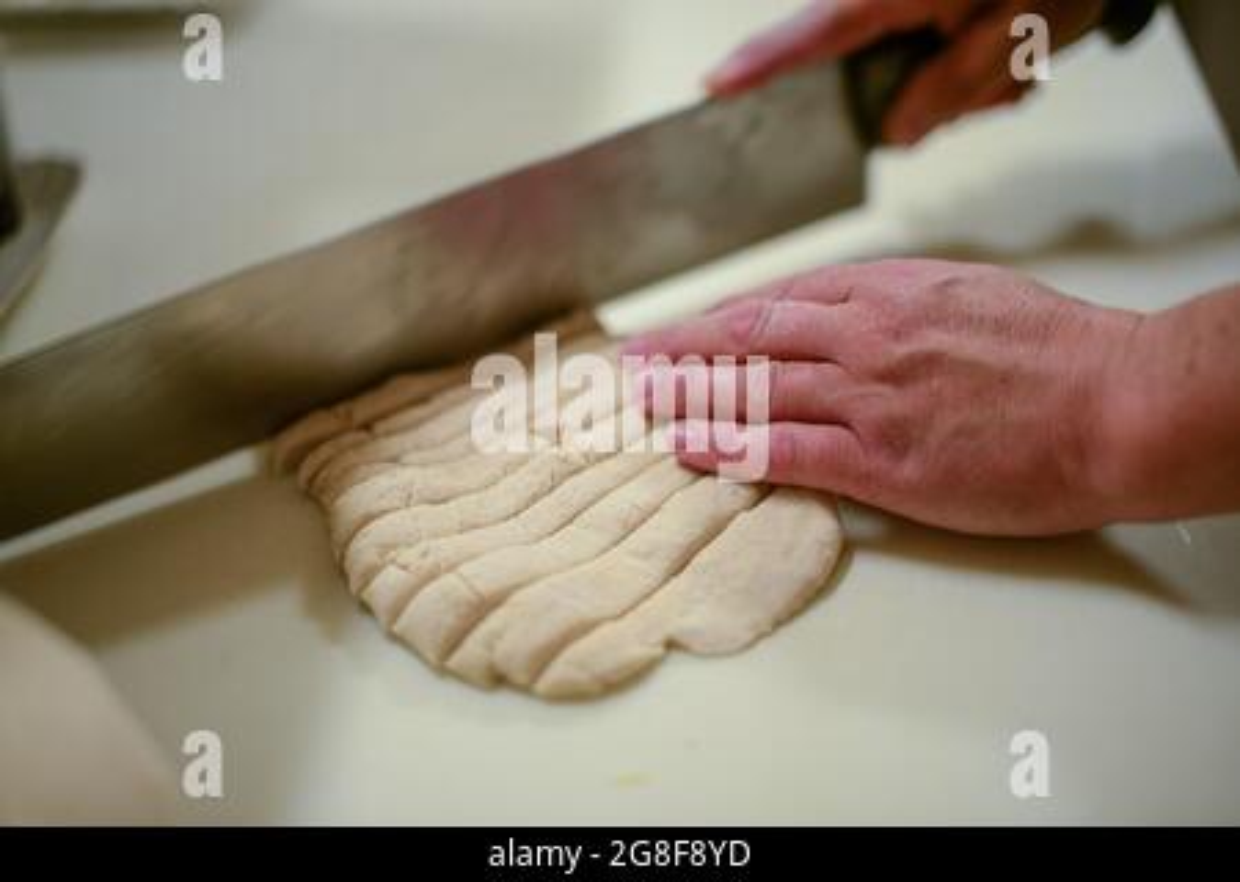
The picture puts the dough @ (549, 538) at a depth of 62.5 centimetres.
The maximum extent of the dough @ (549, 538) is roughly 16.9 centimetres.
